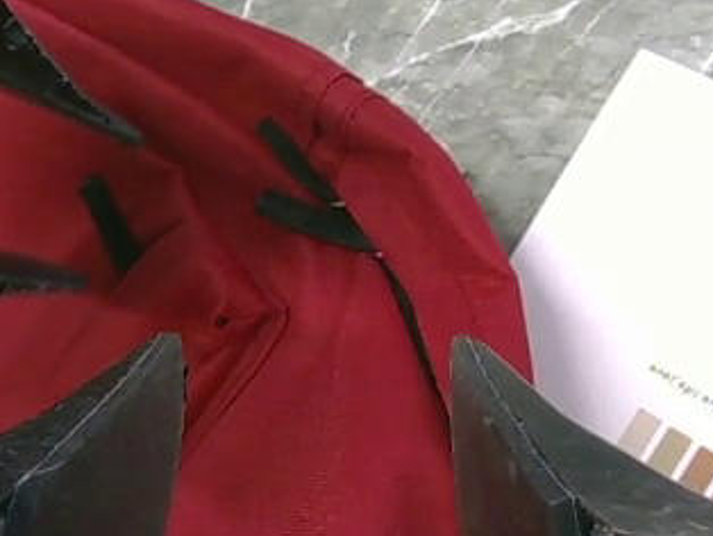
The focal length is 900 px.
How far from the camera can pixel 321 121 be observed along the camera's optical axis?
0.292 m

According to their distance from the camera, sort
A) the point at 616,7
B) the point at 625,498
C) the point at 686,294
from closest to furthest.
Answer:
the point at 625,498, the point at 686,294, the point at 616,7

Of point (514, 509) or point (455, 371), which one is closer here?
point (514, 509)

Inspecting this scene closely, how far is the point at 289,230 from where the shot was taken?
0.973 ft

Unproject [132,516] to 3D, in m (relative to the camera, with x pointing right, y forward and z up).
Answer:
(-0.029, 0.115, -0.032)

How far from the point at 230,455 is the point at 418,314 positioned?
0.256 feet

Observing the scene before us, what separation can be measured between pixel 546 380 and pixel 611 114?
9.0 centimetres

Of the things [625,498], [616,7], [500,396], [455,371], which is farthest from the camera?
[616,7]

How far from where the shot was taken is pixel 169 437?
138mm

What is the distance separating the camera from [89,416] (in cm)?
10.5

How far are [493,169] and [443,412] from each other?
13.0 centimetres

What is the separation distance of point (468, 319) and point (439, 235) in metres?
0.027

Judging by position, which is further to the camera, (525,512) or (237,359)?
(237,359)

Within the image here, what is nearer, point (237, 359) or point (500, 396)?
point (500, 396)

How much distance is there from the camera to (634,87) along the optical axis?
0.968 ft

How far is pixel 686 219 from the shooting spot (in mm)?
281

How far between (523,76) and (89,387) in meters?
0.270

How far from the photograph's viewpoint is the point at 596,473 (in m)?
0.090

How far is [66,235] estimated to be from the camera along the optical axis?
325mm

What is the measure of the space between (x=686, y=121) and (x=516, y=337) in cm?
9.6

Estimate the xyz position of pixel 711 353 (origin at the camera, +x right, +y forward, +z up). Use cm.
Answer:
(10.7, 27.1, -2.6)

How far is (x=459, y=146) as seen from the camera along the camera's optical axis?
35.5 centimetres

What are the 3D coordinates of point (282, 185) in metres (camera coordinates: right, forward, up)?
(-0.025, 0.301, 0.028)
